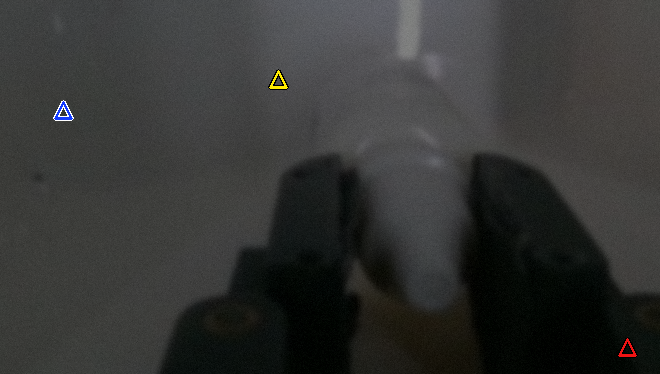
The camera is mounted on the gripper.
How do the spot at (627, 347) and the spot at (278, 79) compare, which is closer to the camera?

the spot at (627, 347)

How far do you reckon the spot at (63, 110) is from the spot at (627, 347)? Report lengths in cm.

14.4 centimeters

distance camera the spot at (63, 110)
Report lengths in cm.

17.0 centimeters

